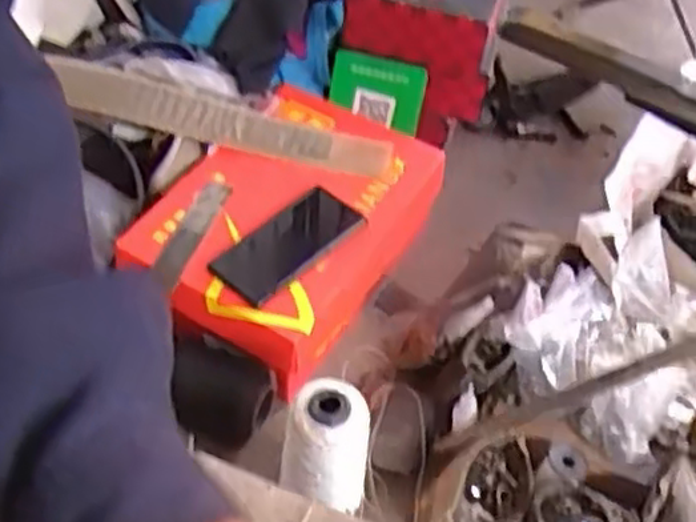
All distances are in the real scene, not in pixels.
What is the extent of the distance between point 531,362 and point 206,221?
33.4 cm

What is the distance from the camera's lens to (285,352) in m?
0.79

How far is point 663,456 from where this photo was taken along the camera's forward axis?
0.77 metres

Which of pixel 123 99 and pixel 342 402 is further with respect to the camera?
pixel 123 99

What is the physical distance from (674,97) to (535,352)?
295 millimetres

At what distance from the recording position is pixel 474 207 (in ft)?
3.34

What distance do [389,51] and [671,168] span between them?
13.24 inches

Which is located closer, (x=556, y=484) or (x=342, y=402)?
(x=342, y=402)

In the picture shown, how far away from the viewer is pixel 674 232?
0.94m

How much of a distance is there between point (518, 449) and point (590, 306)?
5.67 inches

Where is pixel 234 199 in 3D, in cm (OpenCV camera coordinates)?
(-11.2, -6.1, 87.3)

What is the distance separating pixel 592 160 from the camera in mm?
1104

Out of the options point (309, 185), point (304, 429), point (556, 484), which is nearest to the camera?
point (304, 429)

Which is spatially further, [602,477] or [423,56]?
[423,56]

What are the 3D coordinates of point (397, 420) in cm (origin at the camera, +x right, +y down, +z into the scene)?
(4.7, 15.1, 84.2)

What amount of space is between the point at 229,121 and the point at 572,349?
1.334ft

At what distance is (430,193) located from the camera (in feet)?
3.02

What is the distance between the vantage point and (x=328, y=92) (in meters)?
1.01

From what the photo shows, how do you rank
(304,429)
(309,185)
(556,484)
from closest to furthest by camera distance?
(304,429) → (556,484) → (309,185)

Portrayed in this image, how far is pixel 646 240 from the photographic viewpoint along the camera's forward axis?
0.81m

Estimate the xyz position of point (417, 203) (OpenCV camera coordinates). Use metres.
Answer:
(0.072, -0.060, 0.921)

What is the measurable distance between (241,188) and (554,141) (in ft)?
1.42

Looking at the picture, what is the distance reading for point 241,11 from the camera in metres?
0.94
